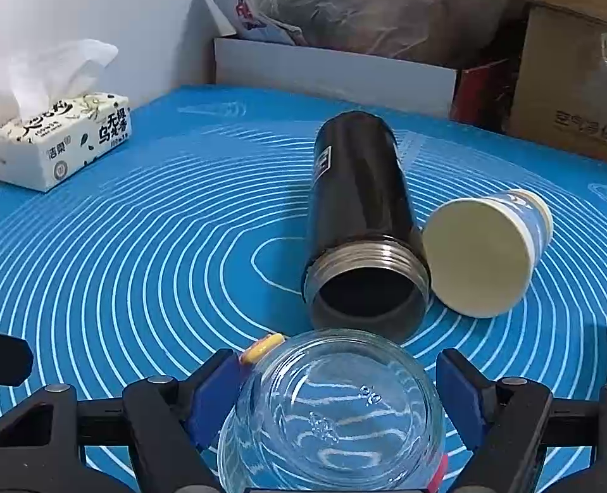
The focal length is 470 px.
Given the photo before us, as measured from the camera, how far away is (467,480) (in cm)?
6.0

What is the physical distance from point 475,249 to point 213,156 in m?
0.28

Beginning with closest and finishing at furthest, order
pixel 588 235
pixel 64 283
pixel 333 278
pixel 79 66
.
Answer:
pixel 333 278, pixel 64 283, pixel 588 235, pixel 79 66

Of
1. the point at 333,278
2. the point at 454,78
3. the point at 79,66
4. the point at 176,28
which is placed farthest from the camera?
the point at 176,28

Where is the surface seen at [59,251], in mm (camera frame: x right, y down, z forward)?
(-177, 3, 310)

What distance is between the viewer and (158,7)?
0.56m

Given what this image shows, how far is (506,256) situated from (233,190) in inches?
9.09

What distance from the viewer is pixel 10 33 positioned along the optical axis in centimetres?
37.2

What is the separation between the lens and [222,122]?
1.706ft

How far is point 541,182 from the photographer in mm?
425

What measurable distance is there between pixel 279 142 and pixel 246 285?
0.749 ft

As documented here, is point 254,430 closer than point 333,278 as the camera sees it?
Yes

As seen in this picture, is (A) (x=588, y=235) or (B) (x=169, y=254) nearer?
(B) (x=169, y=254)

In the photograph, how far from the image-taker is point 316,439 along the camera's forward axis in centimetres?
12.0

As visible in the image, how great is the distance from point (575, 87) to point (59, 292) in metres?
0.60

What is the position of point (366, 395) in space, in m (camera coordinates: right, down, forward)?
(0.018, 0.042, 0.129)

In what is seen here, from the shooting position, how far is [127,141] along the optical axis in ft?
1.56

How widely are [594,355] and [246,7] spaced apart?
1.803 ft

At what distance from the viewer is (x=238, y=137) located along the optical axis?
0.48 meters

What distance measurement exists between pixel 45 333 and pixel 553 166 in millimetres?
496

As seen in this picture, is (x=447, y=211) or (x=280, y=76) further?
(x=280, y=76)

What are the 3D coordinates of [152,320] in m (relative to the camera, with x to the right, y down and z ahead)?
(-0.087, 0.042, 0.260)

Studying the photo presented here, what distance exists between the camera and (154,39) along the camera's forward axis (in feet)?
1.88
